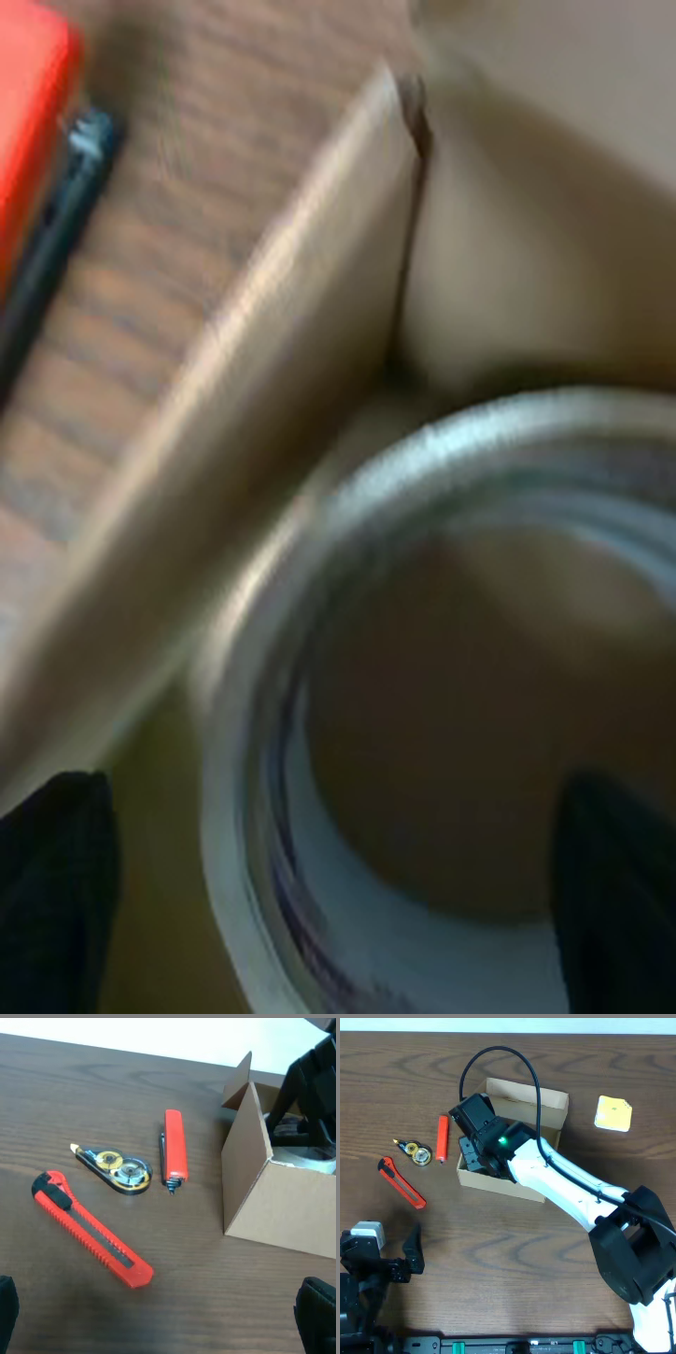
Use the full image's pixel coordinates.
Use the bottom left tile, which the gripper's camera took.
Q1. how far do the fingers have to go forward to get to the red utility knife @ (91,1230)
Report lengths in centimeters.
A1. Approx. 14.8 centimeters.

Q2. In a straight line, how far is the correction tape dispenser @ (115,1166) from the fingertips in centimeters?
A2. I estimate 23.5 centimeters.

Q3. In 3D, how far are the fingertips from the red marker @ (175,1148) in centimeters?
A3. It measures 23.9 centimeters.

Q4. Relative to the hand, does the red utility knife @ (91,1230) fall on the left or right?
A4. Easy: left.

